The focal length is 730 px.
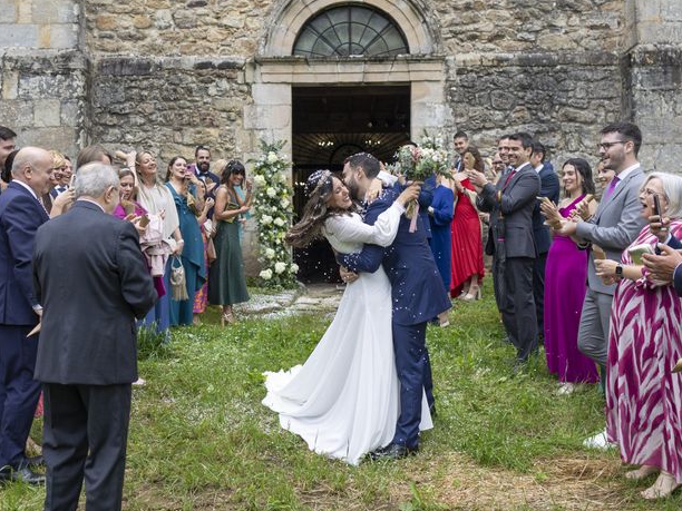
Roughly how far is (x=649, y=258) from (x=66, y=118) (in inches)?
356

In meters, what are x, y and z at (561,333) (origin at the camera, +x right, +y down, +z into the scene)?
(1.73, 0.61, 5.75)

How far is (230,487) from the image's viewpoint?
13.0ft

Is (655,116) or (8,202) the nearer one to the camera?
(8,202)

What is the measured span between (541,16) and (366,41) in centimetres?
261

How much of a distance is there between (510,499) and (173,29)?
361 inches

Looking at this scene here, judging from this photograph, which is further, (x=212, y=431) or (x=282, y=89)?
(x=282, y=89)

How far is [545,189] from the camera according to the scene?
6619mm

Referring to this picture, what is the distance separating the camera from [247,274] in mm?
11004

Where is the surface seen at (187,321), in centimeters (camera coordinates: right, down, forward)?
(-167, 72, 794)

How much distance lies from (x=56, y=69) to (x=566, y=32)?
7437 millimetres

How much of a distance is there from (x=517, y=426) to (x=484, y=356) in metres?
1.64

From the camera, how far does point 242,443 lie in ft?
14.9

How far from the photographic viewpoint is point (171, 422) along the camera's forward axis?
16.0ft

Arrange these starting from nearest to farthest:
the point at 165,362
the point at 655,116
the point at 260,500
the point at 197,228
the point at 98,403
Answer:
the point at 98,403, the point at 260,500, the point at 165,362, the point at 197,228, the point at 655,116

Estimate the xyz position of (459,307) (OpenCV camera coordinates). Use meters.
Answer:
(1.44, 0.63, 8.84)

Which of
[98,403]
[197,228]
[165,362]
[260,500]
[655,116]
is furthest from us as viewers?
[655,116]

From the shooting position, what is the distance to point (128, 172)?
6.22 m

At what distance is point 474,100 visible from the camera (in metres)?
10.8

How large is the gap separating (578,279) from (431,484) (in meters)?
2.46

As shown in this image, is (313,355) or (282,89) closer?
(313,355)

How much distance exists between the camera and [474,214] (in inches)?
383

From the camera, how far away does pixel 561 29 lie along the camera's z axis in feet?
35.5
